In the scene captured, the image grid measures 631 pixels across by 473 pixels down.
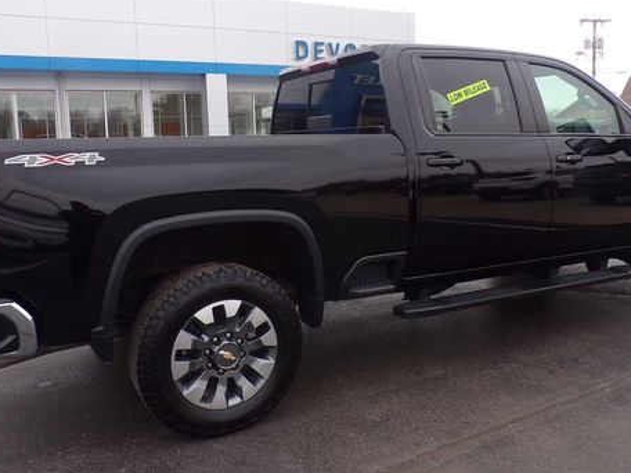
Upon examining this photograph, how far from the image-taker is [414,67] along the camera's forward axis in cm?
359

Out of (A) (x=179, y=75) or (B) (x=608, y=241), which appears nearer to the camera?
(B) (x=608, y=241)

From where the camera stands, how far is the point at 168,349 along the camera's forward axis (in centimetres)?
289

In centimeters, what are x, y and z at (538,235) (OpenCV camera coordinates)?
(148, -1, 390)

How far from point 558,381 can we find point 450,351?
0.77 metres

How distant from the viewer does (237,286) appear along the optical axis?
301 cm

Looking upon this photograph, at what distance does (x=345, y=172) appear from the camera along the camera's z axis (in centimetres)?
321

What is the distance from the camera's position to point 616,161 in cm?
415

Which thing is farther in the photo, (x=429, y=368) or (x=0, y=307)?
(x=429, y=368)

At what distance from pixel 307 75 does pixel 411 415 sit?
8.06 ft

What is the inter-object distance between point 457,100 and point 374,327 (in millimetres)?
1949

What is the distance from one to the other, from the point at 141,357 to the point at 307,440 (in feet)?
3.01

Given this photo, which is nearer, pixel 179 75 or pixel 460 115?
pixel 460 115

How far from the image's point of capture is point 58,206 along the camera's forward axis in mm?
2680

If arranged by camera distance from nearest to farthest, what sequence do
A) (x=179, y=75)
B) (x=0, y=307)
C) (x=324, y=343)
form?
(x=0, y=307)
(x=324, y=343)
(x=179, y=75)

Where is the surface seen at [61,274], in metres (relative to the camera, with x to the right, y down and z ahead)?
(-1.15, 0.17, 2.75)

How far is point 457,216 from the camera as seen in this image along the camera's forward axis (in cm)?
355

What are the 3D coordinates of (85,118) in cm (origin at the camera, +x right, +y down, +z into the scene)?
(-755, -389, 1959)

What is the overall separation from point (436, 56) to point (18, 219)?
2560 mm

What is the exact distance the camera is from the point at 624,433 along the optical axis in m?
2.98

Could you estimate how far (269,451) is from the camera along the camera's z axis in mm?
2960

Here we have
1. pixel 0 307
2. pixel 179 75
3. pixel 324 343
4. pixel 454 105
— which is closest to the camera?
pixel 0 307

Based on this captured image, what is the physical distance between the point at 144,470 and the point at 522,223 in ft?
8.52
